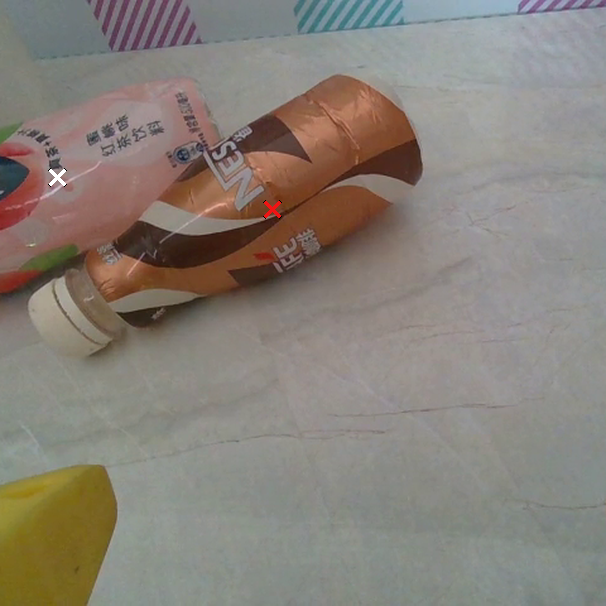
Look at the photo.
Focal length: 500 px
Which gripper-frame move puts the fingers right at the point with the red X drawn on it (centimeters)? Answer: Left 3.3cm, up 2.2cm, forward 11.5cm
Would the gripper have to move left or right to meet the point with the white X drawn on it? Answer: Left
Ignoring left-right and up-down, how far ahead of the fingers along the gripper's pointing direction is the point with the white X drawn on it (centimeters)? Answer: ~14.2cm
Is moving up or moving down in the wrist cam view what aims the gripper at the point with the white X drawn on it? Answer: Up
